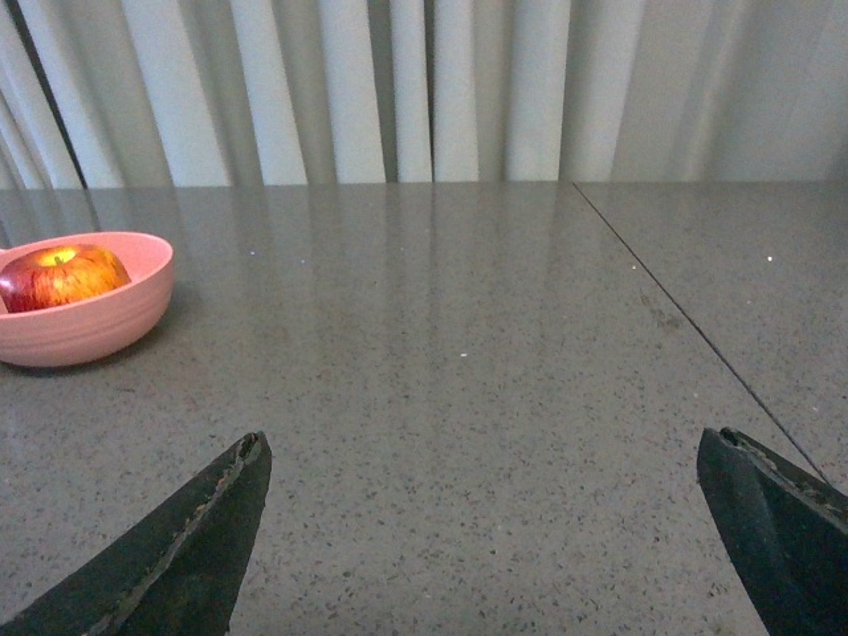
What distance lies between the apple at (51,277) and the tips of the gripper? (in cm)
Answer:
32.7
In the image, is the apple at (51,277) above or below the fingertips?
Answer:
above
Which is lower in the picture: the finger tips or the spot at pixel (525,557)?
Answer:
the spot at pixel (525,557)
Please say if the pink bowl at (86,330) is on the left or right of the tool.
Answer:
left
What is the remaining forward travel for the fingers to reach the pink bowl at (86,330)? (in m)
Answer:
0.186
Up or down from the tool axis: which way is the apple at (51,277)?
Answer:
down
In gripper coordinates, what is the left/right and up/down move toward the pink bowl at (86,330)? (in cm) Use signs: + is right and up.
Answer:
(-20.6, -8.6)
